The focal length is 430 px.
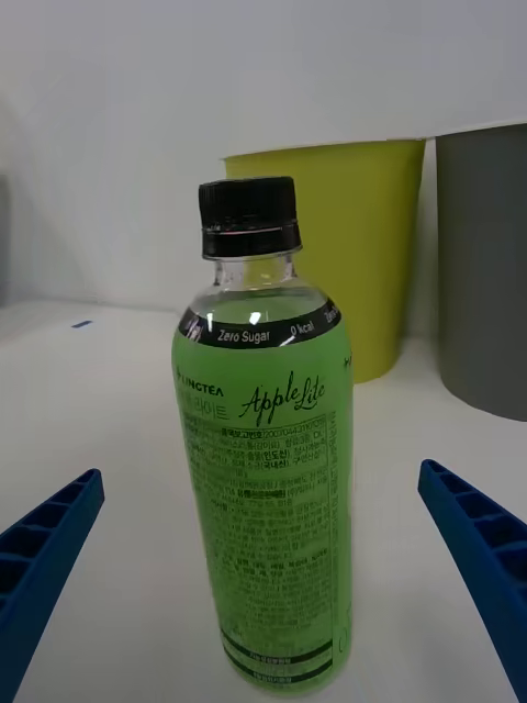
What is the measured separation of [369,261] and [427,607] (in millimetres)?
275

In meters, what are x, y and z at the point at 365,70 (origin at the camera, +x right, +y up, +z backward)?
(0.117, 0.312, -0.469)

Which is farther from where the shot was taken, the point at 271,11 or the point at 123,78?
the point at 123,78

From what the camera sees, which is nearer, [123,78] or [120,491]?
[120,491]

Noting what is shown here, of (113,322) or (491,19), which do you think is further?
(113,322)

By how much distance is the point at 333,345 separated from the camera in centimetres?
13.0

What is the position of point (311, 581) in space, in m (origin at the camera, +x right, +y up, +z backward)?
(0.019, -0.083, -0.156)

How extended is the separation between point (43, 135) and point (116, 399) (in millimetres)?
550

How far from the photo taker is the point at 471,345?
36.6 centimetres

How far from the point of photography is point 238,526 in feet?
0.478

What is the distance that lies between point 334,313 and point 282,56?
50.0 cm

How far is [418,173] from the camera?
0.388 meters

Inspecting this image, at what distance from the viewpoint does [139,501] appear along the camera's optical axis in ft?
1.005

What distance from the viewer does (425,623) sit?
0.675ft

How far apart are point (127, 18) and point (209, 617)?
707 mm

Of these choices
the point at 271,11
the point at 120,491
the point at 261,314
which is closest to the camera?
the point at 261,314

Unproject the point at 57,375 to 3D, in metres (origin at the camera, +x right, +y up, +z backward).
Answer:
(-0.249, -0.025, -0.532)

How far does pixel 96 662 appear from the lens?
0.664 ft

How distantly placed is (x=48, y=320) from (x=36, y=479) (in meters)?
0.504

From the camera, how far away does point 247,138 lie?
0.563 metres

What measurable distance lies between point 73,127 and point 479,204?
0.653 m

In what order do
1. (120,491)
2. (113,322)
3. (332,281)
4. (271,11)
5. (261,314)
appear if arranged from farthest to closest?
(113,322) → (271,11) → (332,281) → (120,491) → (261,314)

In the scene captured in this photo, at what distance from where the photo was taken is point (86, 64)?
634 mm
